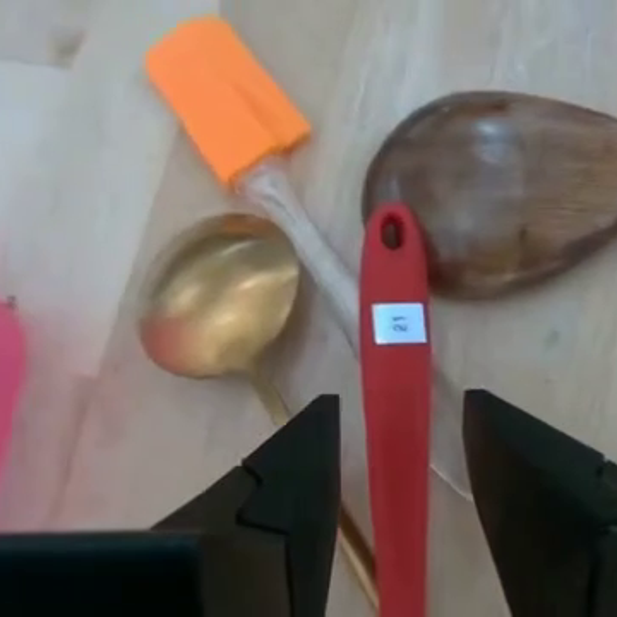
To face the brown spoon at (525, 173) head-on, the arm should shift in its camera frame up.
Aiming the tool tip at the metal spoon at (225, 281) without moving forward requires 4.5 centimeters left and 0.9 centimeters up.
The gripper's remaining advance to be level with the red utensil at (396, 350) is 2.7 centimeters.
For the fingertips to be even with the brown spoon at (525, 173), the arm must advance 5.6 centimeters.
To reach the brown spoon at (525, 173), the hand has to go right.
